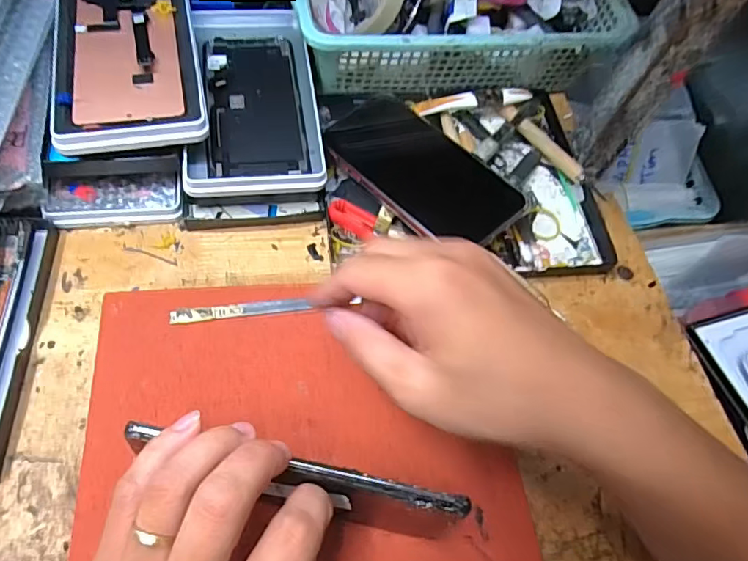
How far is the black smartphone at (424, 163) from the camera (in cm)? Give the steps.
Edges: (344, 114), (496, 235)
Actual size across the view ~ 14.4 cm
Size in the image = sqrt((496 - 344)**2 + (235 - 114)**2) = 194 px
Focal length ~ 520 px
Depth = focal length * actual size / size in the image = 520 * 14.4 / 194 = 38.6 cm
